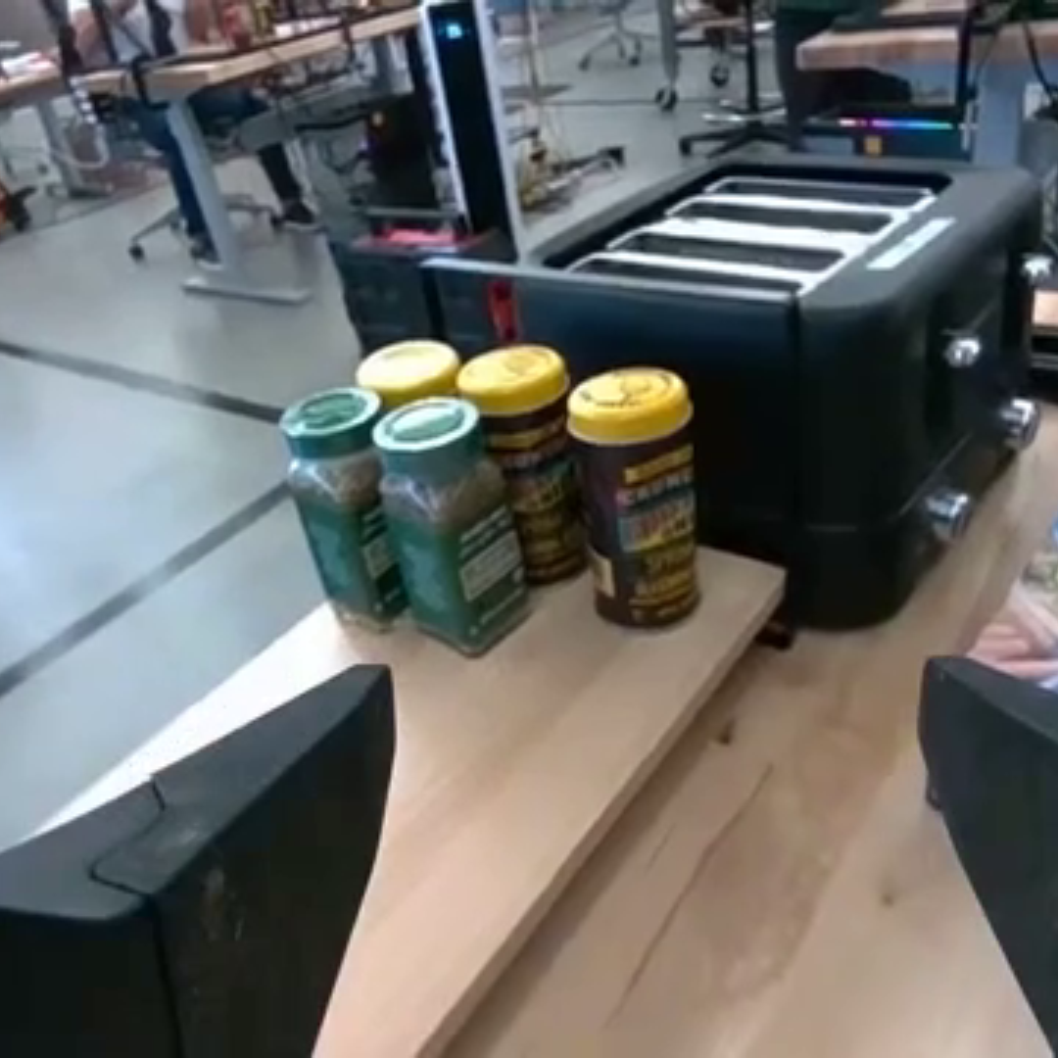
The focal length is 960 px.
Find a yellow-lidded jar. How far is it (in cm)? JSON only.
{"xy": [412, 368], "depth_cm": 43.8}
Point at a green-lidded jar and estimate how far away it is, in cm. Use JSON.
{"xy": [445, 486], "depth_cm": 39.0}
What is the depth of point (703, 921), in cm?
35.9
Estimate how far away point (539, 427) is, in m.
0.42
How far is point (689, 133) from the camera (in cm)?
436.2
